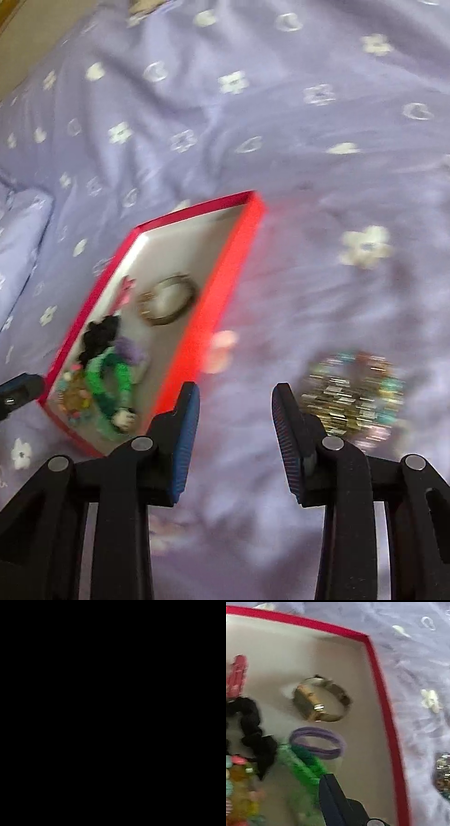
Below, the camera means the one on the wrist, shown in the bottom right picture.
<question>What's the camera's distance to the red tray at x=383, y=695? Spell it out.</question>
<answer>eleven inches</answer>
<question>Does the point at x=227, y=730 sit beyond the 10 inches mark from the camera? (yes/no)</question>
<answer>no</answer>
<question>Depth-wise, which is further back, the point at x=339, y=604 or the point at x=405, y=749?</question>
<answer>the point at x=339, y=604</answer>
<question>Which sits in front relative to the camera, the point at x=312, y=801 or the point at x=353, y=740?</question>
<answer>the point at x=312, y=801</answer>
<question>How far into the scene is the point at x=334, y=691, counting from the camera? Spell it out.</question>
<answer>eleven inches</answer>
<question>Estimate the distance from the camera to the point at x=226, y=647. Spell it out.</question>
<answer>ten inches</answer>
<question>Report the point-to-point distance between the point at x=227, y=730 and the red tray at x=383, y=695. Spell it out.</question>
<answer>seven inches</answer>
